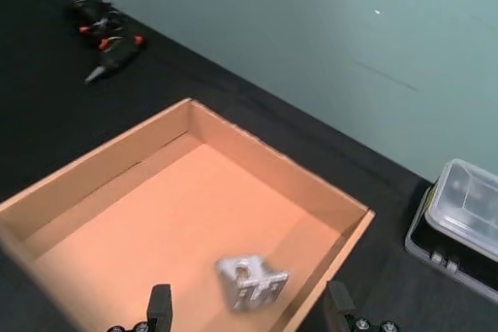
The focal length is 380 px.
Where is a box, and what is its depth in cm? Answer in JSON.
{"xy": [85, 189], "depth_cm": 31.7}
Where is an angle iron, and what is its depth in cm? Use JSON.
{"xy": [251, 282], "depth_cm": 23.9}
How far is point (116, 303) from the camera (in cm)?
26.1
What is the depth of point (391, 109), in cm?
66.5
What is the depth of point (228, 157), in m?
0.377
